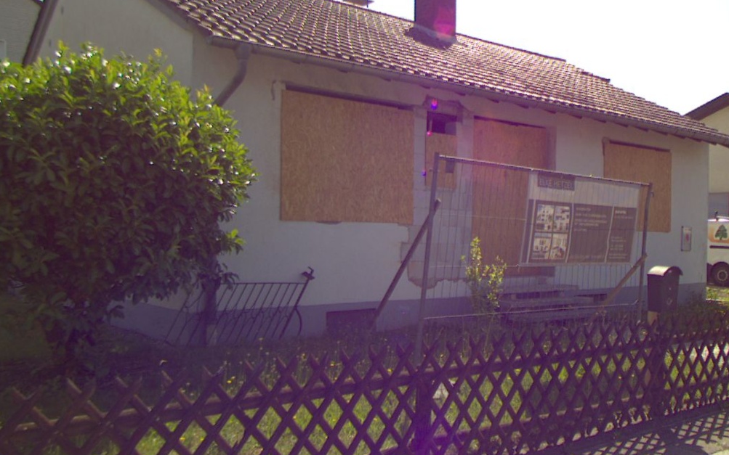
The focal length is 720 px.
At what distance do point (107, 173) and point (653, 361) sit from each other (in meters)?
5.66

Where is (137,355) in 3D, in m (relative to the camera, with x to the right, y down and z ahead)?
(-2.27, 1.24, 7.41)

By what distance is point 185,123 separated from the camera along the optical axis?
20.1 ft

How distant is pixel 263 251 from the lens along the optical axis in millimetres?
8846

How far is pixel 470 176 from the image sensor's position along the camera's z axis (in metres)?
10.9

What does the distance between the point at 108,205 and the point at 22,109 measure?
38.4 inches

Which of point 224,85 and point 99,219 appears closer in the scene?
point 99,219

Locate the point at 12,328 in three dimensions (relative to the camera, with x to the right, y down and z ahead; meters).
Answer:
(-2.28, 0.63, 4.83)

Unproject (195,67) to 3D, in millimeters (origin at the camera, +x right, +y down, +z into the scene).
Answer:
(-1911, -1744, 8360)

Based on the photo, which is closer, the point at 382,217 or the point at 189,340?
the point at 189,340

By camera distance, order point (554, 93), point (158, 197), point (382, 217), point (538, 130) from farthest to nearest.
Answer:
1. point (538, 130)
2. point (554, 93)
3. point (382, 217)
4. point (158, 197)

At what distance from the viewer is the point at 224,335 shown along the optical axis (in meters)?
8.44

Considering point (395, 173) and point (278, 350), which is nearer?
point (278, 350)

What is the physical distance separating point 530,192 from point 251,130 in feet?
11.8

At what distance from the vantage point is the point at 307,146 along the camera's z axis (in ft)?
30.2

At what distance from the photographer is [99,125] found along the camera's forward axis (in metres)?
5.34

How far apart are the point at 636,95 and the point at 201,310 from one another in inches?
464

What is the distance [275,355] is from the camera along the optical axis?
720 cm

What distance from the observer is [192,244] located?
5.96m

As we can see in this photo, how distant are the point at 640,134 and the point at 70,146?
1133 cm

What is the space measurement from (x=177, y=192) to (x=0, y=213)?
1.19 m

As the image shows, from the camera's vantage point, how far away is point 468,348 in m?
7.35

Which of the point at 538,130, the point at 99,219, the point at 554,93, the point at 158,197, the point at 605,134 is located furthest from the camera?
the point at 605,134
